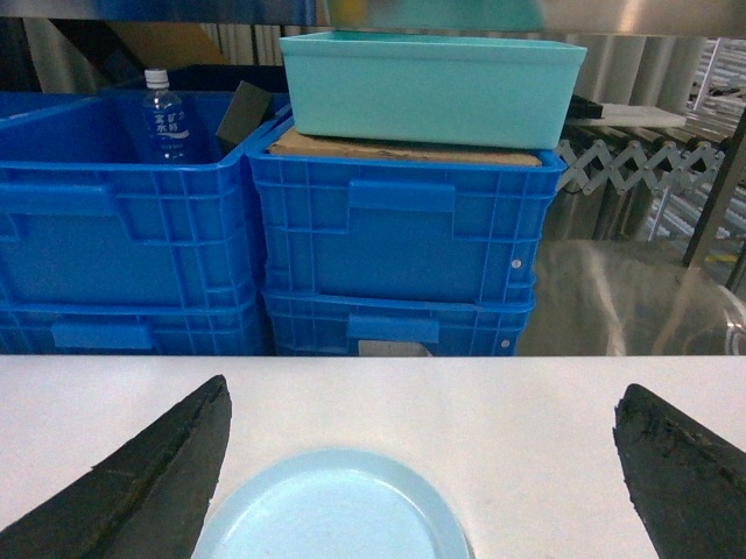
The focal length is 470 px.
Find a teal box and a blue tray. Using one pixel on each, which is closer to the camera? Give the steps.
Teal box: pixel (431, 87), depth ≈ 48.4 cm
Blue tray: pixel (332, 512), depth ≈ 35.4 cm
Depths: 35.4 < 48.4
Closer to the camera: blue tray
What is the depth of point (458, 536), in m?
0.34
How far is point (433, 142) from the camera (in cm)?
53.0
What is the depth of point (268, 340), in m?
0.58
